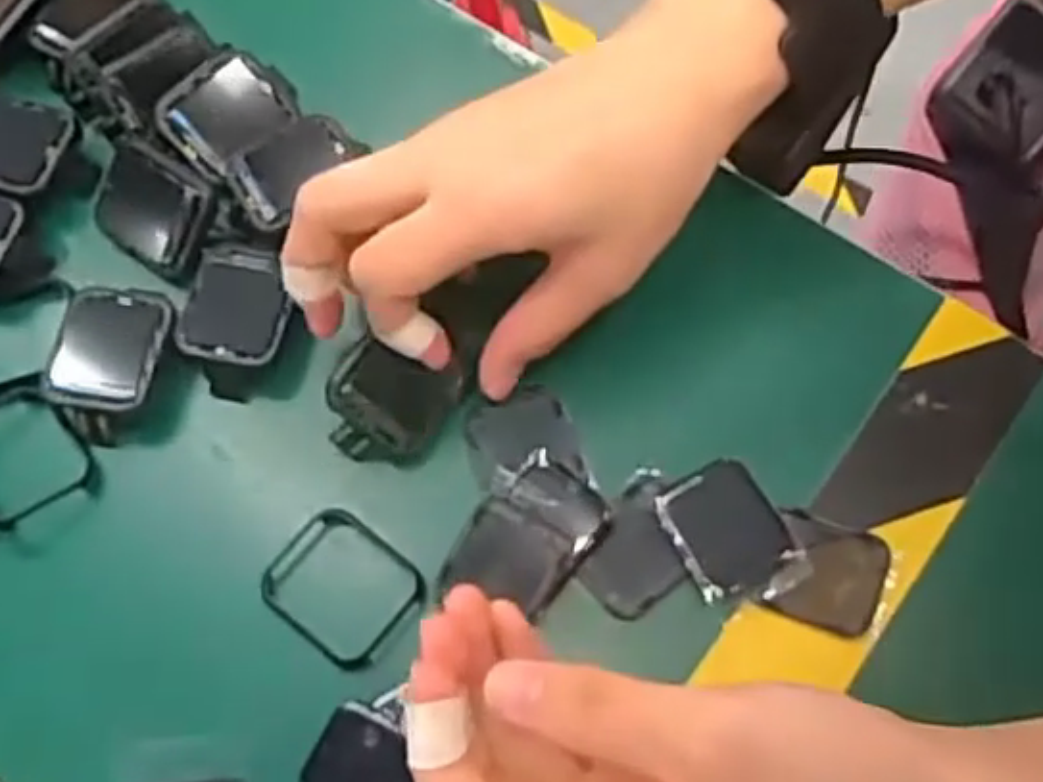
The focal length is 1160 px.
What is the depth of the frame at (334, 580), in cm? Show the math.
Edge pixels: (290, 537), (399, 634)
Actual span ≈ 4.5 cm
Apparent span = √((399 - 290)² + (634 - 537)²) = 146 px
Distance = focal length × actual span / apparent span = 1160 × 4.5 / 146 = 35.8 cm
